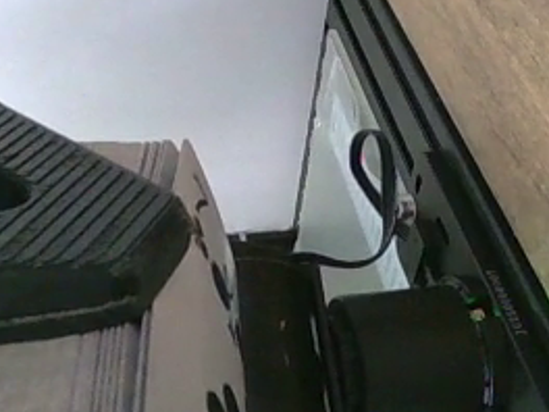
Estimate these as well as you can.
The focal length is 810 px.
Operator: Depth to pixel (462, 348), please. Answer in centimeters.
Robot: About 30.5 cm.
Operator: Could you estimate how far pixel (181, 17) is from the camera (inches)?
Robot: About 21.9 in.
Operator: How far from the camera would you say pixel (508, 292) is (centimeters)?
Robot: About 31.4 cm.
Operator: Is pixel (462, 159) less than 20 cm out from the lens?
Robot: No.
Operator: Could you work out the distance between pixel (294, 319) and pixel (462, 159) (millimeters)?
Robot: About 121 mm.
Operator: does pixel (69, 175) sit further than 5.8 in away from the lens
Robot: No.
